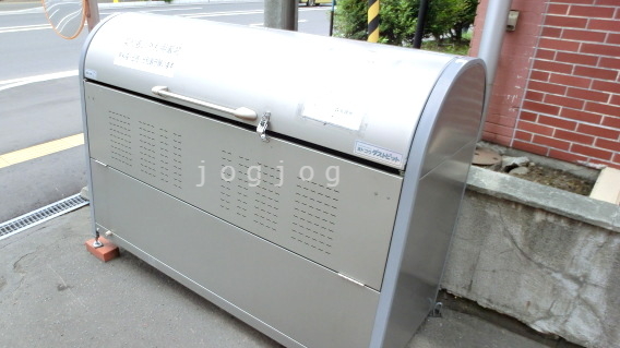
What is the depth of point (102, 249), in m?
2.759
